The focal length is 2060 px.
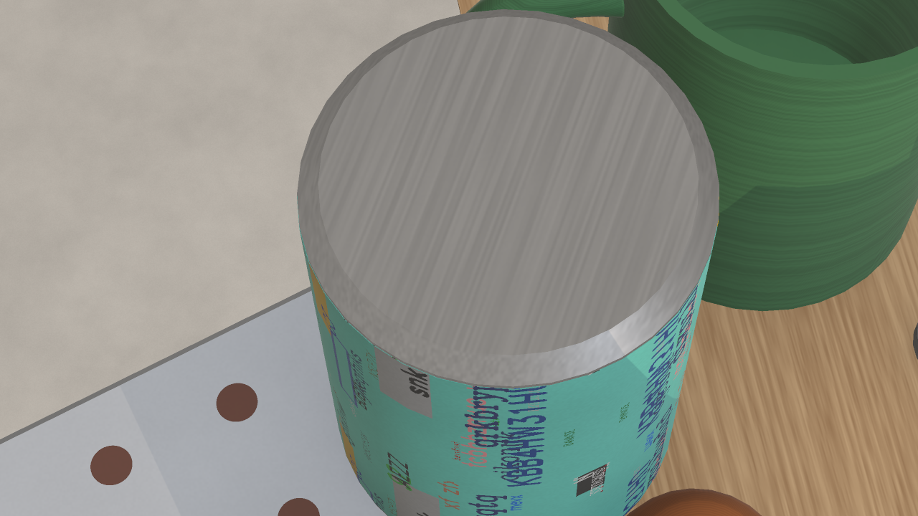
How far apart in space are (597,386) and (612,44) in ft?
0.203

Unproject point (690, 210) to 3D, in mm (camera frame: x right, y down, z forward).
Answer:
(40, -8, 355)

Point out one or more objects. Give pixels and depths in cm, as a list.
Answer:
- mug (788, 130): 39.0 cm

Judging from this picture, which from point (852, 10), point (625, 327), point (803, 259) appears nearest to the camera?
point (625, 327)

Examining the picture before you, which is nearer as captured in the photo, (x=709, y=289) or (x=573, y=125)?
(x=573, y=125)

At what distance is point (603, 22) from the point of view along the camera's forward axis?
49.9 cm

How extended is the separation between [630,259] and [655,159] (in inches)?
0.78

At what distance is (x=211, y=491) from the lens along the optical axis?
0.452 meters

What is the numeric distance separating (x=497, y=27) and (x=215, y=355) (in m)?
0.130

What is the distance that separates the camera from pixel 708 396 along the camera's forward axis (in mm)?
458

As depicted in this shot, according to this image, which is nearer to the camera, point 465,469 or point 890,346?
point 465,469

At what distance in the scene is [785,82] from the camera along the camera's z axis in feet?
1.229

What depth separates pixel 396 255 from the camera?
352mm

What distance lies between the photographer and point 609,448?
0.388m

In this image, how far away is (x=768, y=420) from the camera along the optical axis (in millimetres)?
455

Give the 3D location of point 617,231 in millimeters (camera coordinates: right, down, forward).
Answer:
(27, -4, 353)

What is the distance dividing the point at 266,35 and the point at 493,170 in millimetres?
1041

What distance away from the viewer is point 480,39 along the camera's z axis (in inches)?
14.55
